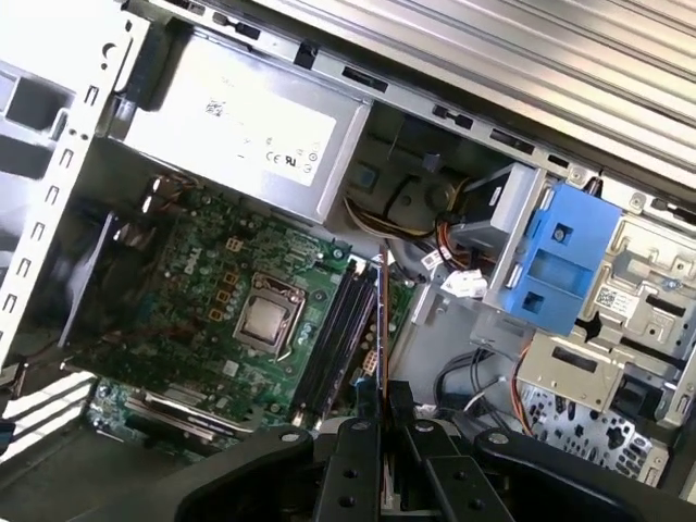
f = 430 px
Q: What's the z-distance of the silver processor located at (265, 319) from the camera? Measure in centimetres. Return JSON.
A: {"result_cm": 39.8}
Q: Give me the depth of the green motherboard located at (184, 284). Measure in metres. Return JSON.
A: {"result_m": 0.400}
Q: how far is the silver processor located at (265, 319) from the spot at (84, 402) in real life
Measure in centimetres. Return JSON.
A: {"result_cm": 19.1}
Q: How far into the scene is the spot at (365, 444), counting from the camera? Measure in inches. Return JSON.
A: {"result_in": 4.2}
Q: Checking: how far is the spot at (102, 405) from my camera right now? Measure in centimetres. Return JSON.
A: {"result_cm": 40.4}
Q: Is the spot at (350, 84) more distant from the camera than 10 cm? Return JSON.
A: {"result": true}
